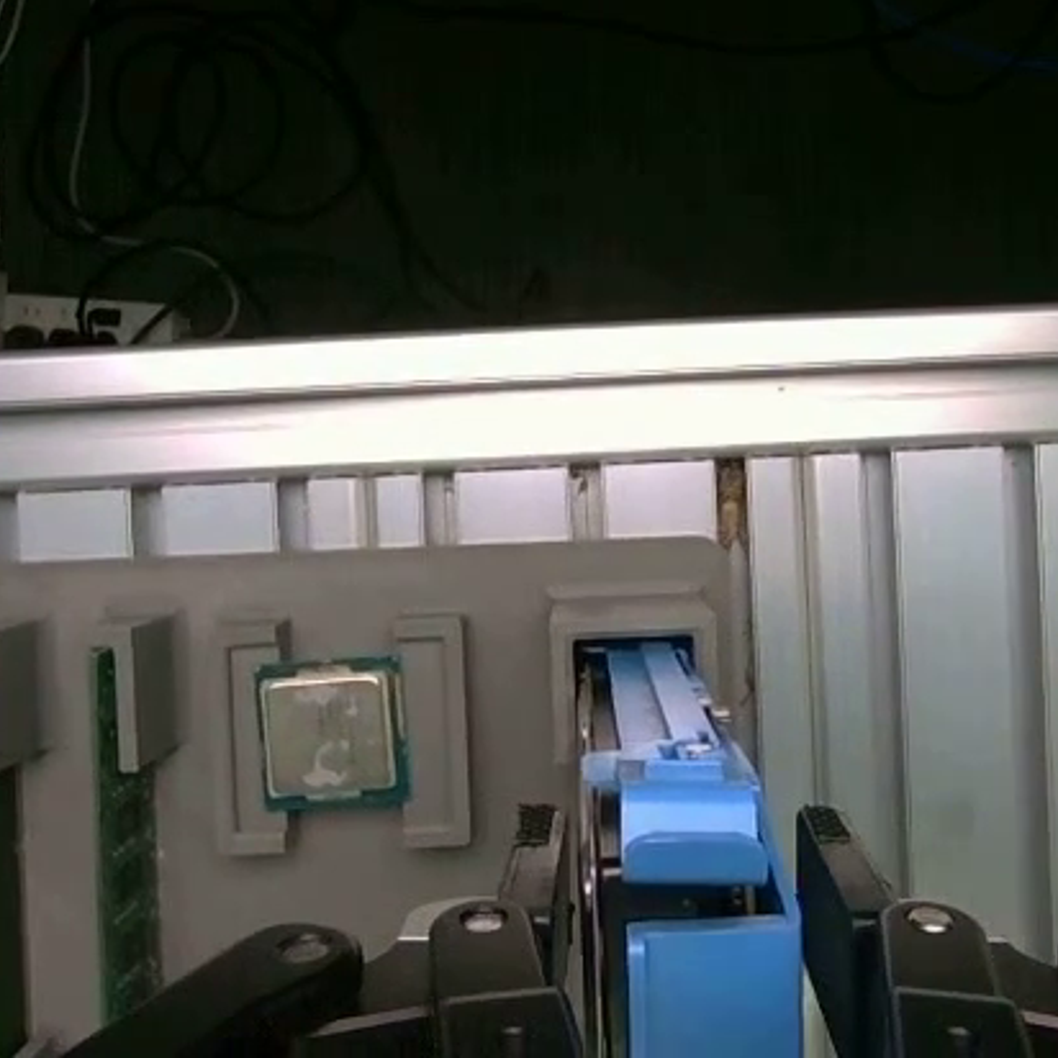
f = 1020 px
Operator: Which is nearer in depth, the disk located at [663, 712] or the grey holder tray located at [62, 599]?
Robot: The disk.
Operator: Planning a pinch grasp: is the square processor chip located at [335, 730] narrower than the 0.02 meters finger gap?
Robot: No.
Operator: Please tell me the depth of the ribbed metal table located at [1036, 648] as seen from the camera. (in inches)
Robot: 11.1 inches.
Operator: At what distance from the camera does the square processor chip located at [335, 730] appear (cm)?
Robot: 25.7 centimeters.
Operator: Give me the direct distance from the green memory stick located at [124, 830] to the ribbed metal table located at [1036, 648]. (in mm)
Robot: 245 millimeters.
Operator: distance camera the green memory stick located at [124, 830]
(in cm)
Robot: 25.2 centimeters.
